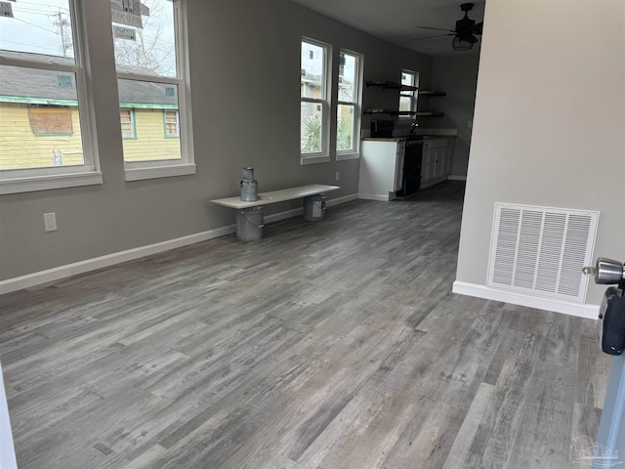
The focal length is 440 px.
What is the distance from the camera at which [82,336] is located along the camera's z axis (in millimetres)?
2484

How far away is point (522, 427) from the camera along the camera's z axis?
1.81 m

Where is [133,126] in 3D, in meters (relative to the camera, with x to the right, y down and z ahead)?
(-1.53, -0.92, 3.77)

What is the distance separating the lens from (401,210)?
249 inches

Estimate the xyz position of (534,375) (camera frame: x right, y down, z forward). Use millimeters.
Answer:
(1106, 702, 2199)

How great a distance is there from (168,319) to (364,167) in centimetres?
509

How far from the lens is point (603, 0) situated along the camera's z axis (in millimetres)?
2514

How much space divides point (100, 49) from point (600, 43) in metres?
3.39

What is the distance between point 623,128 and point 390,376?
202 centimetres

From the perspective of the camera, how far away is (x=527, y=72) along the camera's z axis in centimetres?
278

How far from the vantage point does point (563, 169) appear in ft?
9.20

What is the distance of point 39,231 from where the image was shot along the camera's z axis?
3197 mm

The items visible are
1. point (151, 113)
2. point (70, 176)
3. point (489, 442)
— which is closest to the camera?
point (489, 442)

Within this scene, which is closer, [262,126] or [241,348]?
[241,348]

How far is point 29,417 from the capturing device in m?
1.81

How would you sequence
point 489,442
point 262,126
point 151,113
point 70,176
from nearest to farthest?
point 489,442
point 70,176
point 151,113
point 262,126

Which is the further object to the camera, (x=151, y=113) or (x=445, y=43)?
(x=445, y=43)

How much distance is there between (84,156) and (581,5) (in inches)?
140

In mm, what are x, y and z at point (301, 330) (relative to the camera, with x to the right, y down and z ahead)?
(-67, 571, 2625)

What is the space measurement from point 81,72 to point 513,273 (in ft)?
11.4

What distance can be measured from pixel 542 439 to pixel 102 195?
3.36m

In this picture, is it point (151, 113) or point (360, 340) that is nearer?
point (360, 340)

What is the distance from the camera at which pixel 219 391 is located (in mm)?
2016
